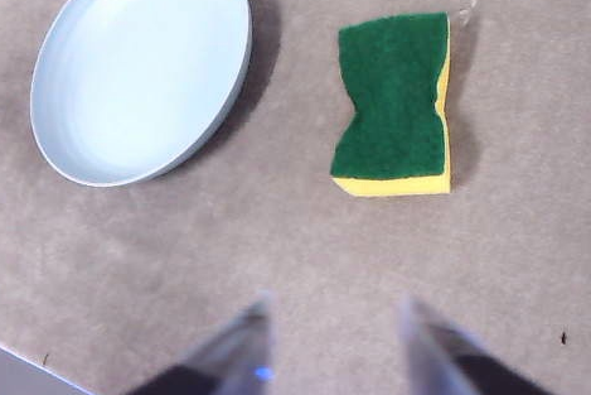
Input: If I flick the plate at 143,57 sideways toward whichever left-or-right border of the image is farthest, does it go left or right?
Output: right
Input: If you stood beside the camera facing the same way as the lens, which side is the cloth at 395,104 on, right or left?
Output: right
